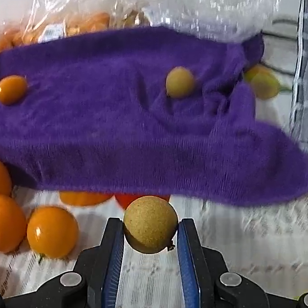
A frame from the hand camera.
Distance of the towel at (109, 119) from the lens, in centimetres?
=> 24.3
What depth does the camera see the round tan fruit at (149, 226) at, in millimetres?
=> 114
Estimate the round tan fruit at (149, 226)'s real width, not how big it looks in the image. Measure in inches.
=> 0.9
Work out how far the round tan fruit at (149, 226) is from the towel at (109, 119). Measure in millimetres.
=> 147
